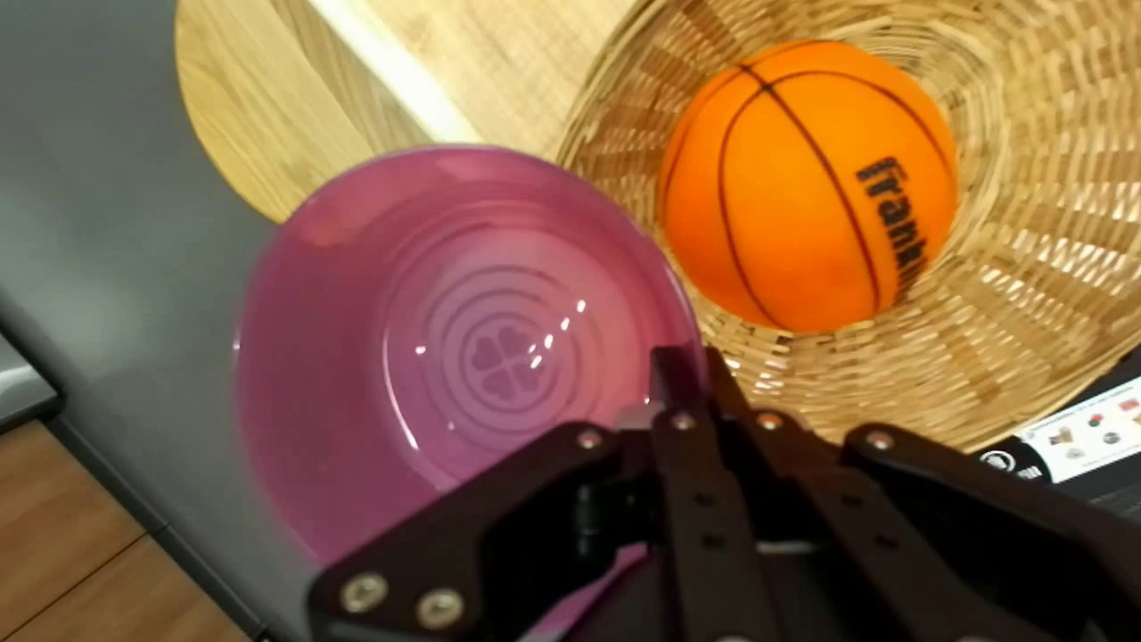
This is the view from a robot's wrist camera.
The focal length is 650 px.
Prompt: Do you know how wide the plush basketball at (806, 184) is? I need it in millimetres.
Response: 83

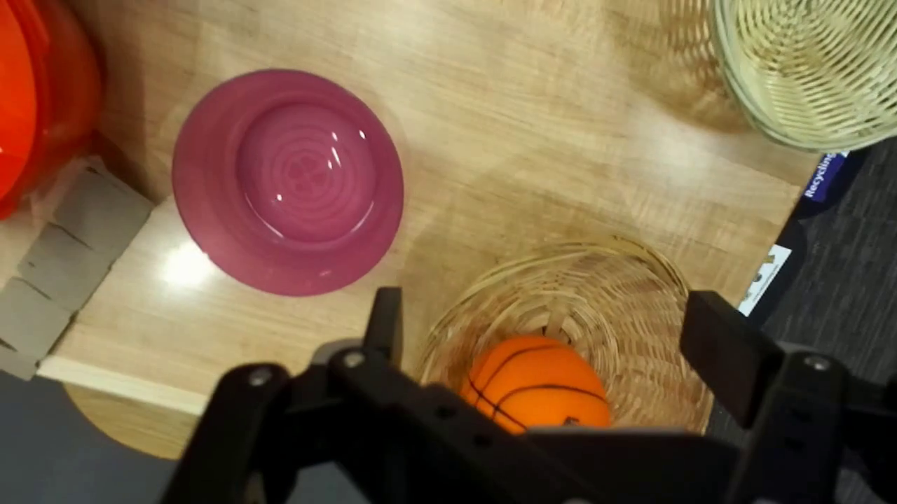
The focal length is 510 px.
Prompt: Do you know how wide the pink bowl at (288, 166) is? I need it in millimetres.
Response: 124

